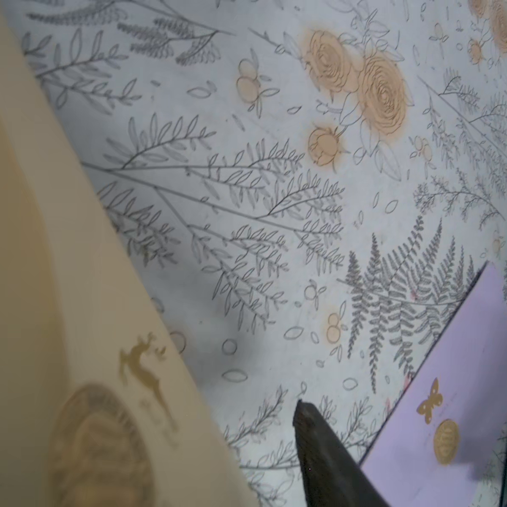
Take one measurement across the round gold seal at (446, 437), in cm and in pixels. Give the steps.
True span ≈ 2.7 cm
Opposite edges: (446, 419), (446, 464)
Apparent span = 464 - 419 = 45 px
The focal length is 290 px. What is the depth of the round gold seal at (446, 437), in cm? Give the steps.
Distance = focal length × true span / apparent span = 290 × 2.7 / 45 = 17.4 cm
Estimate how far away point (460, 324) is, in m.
0.189
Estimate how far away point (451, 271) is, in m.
0.186
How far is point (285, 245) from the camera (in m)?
0.124
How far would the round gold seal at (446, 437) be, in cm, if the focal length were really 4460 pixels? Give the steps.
Distance = focal length × true span / apparent span = 4460 × 2.7 / 45 = 267.6 cm
